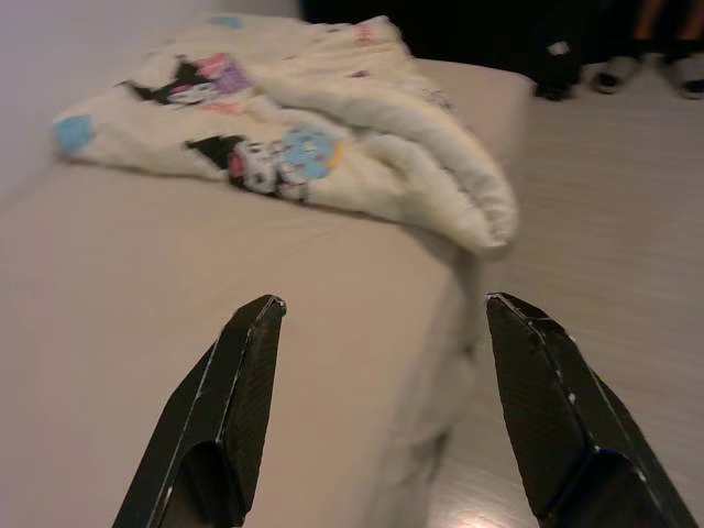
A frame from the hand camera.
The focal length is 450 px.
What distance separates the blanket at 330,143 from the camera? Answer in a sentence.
The blanket at 330,143 sits about 76.3 centimetres away.
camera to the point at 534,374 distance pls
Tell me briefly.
Looks like 8.7 centimetres.
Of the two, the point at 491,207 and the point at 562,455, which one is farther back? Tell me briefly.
The point at 491,207.
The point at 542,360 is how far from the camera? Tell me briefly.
Estimated at 8.3 centimetres.
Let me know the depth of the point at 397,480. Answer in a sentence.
Its depth is about 49.6 centimetres.
